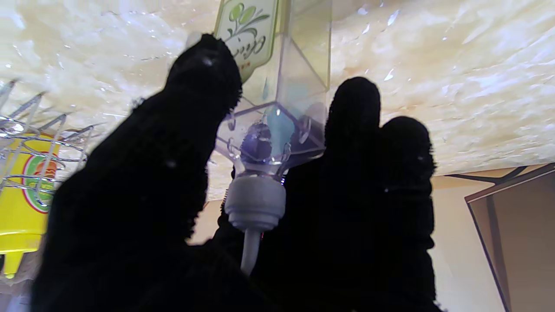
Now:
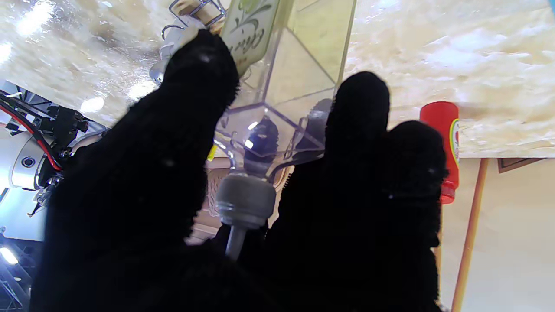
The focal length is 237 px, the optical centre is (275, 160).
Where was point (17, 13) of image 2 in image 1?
out of view
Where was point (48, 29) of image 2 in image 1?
out of view
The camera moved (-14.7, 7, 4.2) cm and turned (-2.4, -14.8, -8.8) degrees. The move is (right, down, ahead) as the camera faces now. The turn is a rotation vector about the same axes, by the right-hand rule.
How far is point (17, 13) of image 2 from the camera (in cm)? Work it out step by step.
In image 1: out of view, so can't triangulate
Estimated depth ≈ 35.5 cm
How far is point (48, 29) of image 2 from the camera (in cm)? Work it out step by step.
In image 1: out of view, so can't triangulate
Estimated depth ≈ 37.6 cm
